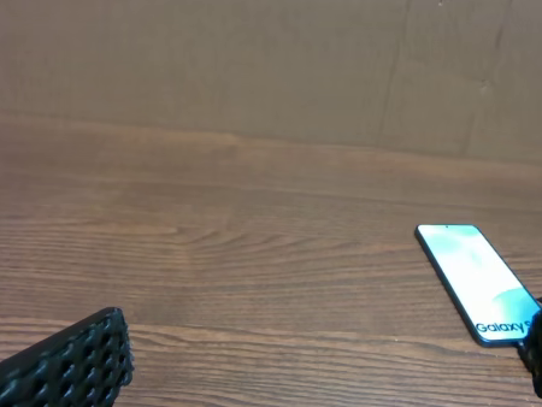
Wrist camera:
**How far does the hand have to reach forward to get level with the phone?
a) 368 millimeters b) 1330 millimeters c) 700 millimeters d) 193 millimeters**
d

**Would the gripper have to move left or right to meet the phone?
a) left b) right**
b

